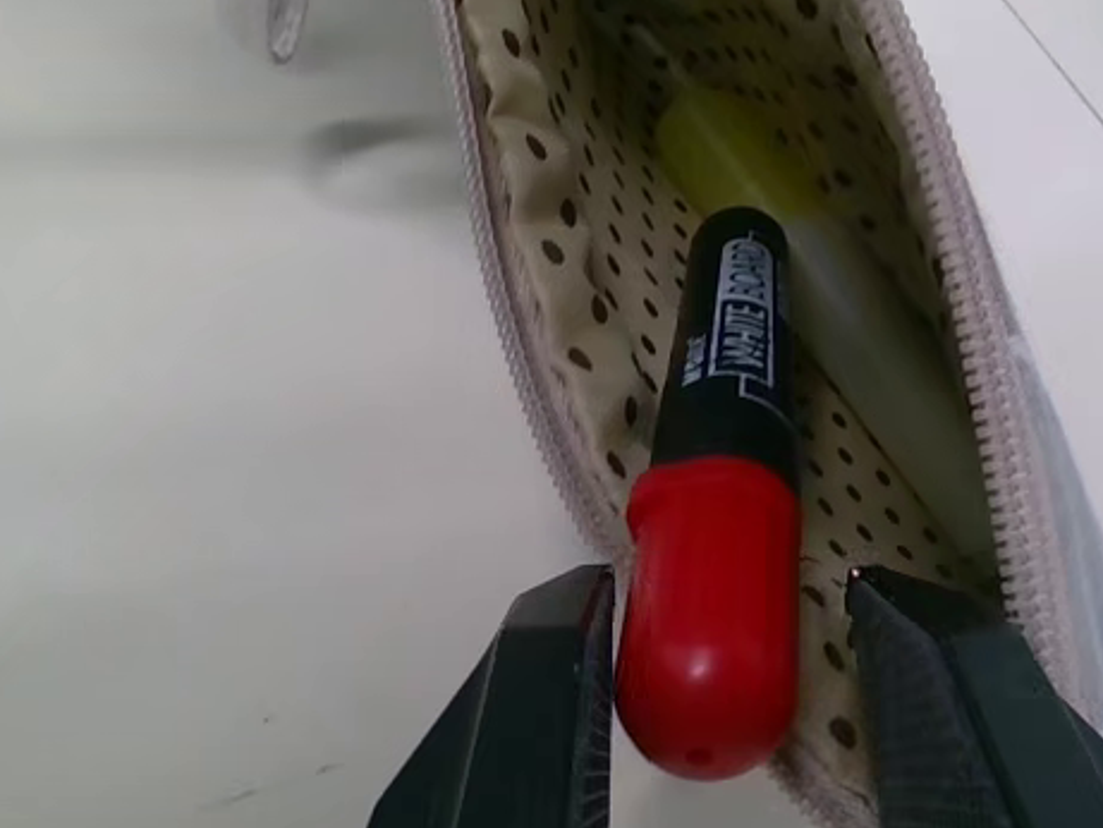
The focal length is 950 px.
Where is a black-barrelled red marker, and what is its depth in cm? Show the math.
Position in the image: (714, 510)
Edges: (633, 490), (801, 495)
Apparent span = √((801 − 633)² + (495 − 490)²) = 168 px
Actual span ≈ 1.9 cm
Depth = focal length × actual span ÷ apparent span = 950 × 1.9 ÷ 168 = 10.7 cm
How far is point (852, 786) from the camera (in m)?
0.10
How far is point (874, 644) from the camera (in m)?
0.09
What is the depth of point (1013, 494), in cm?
9.7
